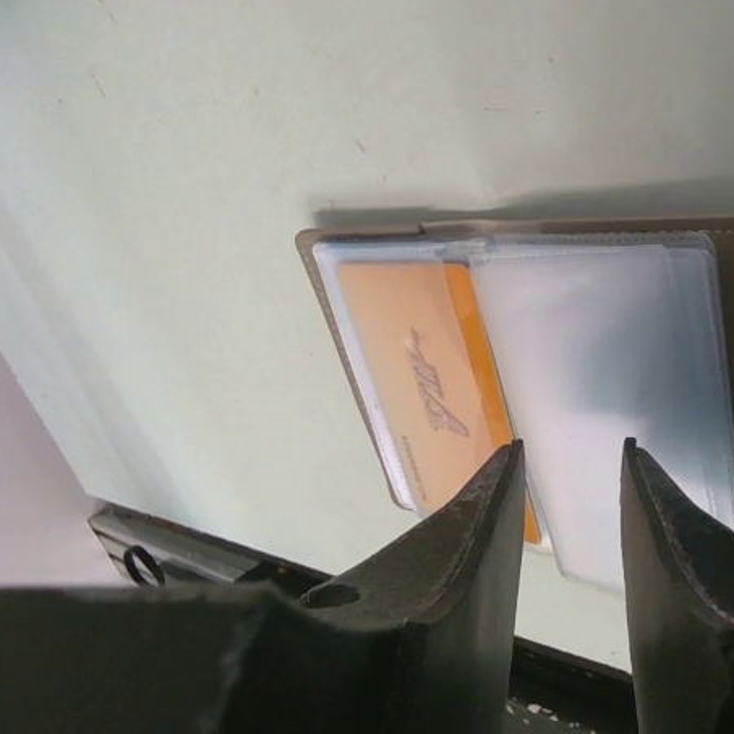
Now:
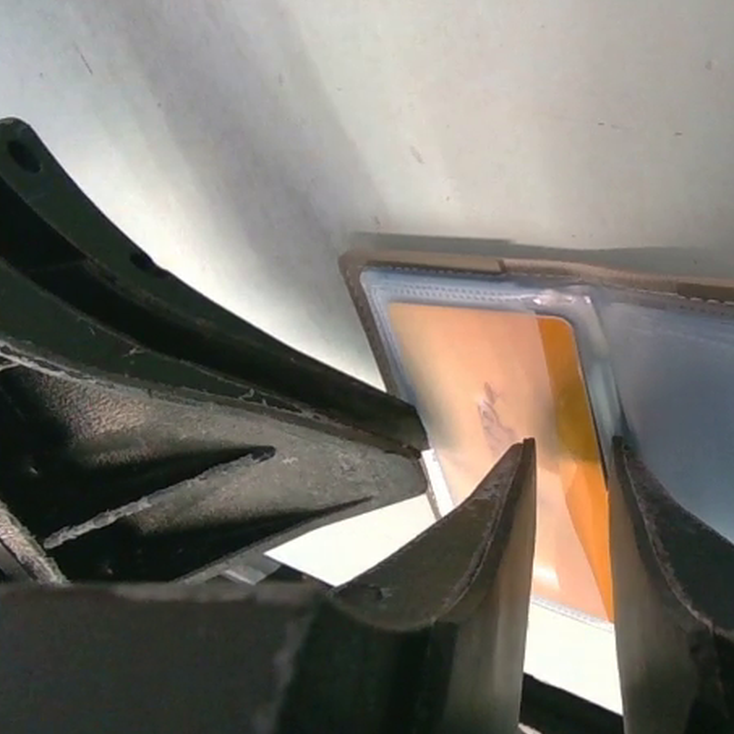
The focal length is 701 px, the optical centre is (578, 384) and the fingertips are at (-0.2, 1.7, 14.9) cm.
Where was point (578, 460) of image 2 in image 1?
[481, 383]
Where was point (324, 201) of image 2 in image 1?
[292, 190]
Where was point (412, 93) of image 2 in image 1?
[355, 95]
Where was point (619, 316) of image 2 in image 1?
[503, 257]
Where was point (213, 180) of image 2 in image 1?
[203, 181]
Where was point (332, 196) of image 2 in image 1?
[298, 185]
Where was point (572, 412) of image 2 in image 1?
[473, 340]
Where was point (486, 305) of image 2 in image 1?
[408, 260]
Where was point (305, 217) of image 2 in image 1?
[276, 205]
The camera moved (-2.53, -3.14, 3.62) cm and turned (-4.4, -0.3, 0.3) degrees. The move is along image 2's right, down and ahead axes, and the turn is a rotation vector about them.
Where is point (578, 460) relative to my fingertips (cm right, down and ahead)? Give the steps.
Same point in image 1: (481, 383)
Lens distortion: small
Corrected for the turn = (481, 383) rotated by (4.4, 0.3, -0.3) degrees = (484, 330)
Shift in y = 330 − 460 = -130 px
Pixels from centre = 330 − 384 = -54 px
Depth = (focal length × move down − pixels from centre × move ahead) / shift = (701 × (-3.14) − (-54) × 3.62) / (-130) = (-2201.14 − (-195.48)) / (-130) = -2005.66 / (-130) = 15.4 cm
Right of the camera = (x − centre x) × depth / focal length = (578 − 578) × 15.4 / 701 = 0.0 cm
Down from the camera = (y − centre y) × depth / focal length = (460 − 384) × 15.4 / 701 = 1.7 cm
From the fingertips = (right, down, depth) − fingertips = (0.0, 1.7, 15.4) − (-0.2, 1.7, 14.9) = (0.2, 0.0, 0.5) cm
Would the fingertips close on that exact spot? yes
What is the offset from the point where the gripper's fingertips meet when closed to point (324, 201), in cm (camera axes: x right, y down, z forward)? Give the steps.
Same point in image 1: (292, 190)
Lens distortion: small
Corrected for the turn = (292, 190) rotated by (4.4, 0.3, -0.3) degrees = (288, 133)
Shift in y = 133 − 201 = -68 px
Pixels from centre = 133 − 384 = -251 px
Depth = (focal length × move down − pixels from centre × move ahead) / shift = (701 × (-3.14) − (-251) × 3.62) / (-68) = (-2201.14 − (-908.62)) / (-68) = -1292.52 / (-68) = 19.0 cm
Right of the camera = (x − centre x) × depth / focal length = (324 − 578) × 19.0 / 701 = -6.9 cm
Down from the camera = (y − centre y) × depth / focal length = (201 − 384) × 19.0 / 701 = -5.0 cm
From the fingertips = (right, down, depth) − fingertips = (-6.9, -5.0, 19.0) − (-0.2, 1.7, 14.9) = (-6.7, -6.7, 4.1) cm
Would the fingertips close on that exact spot? no
